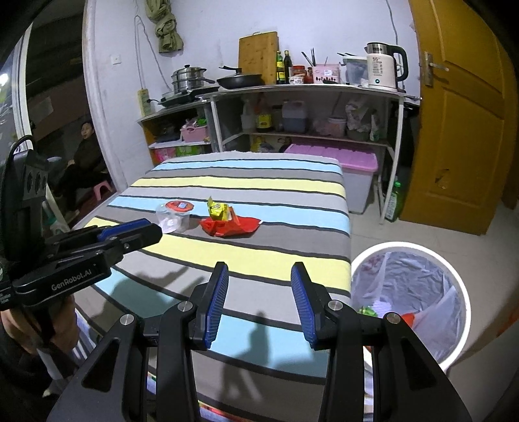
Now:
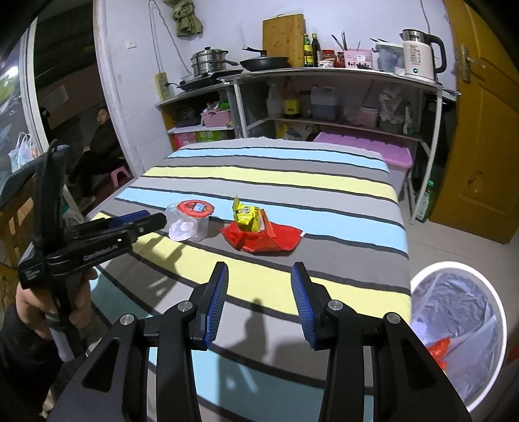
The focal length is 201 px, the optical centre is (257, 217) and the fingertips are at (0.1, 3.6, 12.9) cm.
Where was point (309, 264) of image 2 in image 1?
[265, 242]
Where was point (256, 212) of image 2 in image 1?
[225, 207]
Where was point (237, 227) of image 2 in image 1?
[211, 219]
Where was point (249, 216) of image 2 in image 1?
[219, 210]
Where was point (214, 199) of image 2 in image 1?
[193, 201]
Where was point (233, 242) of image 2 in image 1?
[208, 230]
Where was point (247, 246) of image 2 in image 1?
[218, 232]
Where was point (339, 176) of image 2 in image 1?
[295, 179]
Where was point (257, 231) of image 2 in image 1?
[225, 221]
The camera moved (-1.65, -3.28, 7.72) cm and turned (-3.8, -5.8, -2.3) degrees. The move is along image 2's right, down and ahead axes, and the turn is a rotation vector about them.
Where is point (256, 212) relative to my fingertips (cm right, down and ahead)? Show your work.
In image 1: (225, 207)
Lens distortion: small
Corrected for the turn = (225, 207) rotated by (3.8, 5.8, 2.3) degrees = (246, 193)
Shift in y = 193 - 212 = -19 px
Pixels from centre = 193 - 217 = -24 px
Depth = (focal length * move down - pixels from centre * move ahead) / shift = (201 * (-3.28) - (-24) * 7.72) / (-19) = (-659.28 - (-185.28)) / (-19) = -474 / (-19) = 24.9 cm
Right of the camera = (x - centre x) * depth / focal length = (256 - 257) * 24.9 / 201 = -0.1 cm
Down from the camera = (y - centre y) * depth / focal length = (212 - 217) * 24.9 / 201 = -0.6 cm
Offset = (right, down, depth) - fingertips = (-0.1, -0.6, 24.9) - (0.1, 3.6, 12.9) = (-0.2, -4.2, 12.0) cm
If I closed now, would that point be between the fingertips? no
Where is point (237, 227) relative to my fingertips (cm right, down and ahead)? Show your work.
In image 1: (211, 219)
Lens distortion: small
Corrected for the turn = (211, 219) rotated by (3.8, 5.8, 2.3) degrees = (232, 204)
Shift in y = 204 - 227 = -23 px
Pixels from centre = 204 - 217 = -13 px
Depth = (focal length * move down - pixels from centre * move ahead) / shift = (201 * (-3.28) - (-13) * 7.72) / (-23) = (-659.28 - (-100.36)) / (-23) = -558.92 / (-23) = 24.3 cm
Right of the camera = (x - centre x) * depth / focal length = (237 - 257) * 24.3 / 201 = -2.4 cm
Down from the camera = (y - centre y) * depth / focal length = (227 - 217) * 24.3 / 201 = 1.2 cm
Offset = (right, down, depth) - fingertips = (-2.4, 1.2, 24.3) - (0.1, 3.6, 12.9) = (-2.5, -2.4, 11.4) cm
If I closed now, would that point be between the fingertips? no
